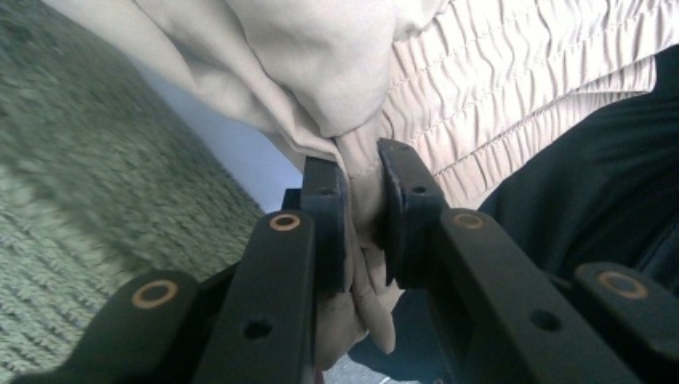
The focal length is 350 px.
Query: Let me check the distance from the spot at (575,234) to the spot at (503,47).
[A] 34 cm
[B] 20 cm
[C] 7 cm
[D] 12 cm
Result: B
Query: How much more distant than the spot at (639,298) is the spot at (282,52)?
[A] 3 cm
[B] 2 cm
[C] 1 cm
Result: A
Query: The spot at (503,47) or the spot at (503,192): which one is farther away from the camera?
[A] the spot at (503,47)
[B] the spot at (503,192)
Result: B
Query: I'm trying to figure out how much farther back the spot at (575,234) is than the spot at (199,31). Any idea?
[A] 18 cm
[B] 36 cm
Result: A
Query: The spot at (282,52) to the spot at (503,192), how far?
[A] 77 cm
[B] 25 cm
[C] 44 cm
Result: B
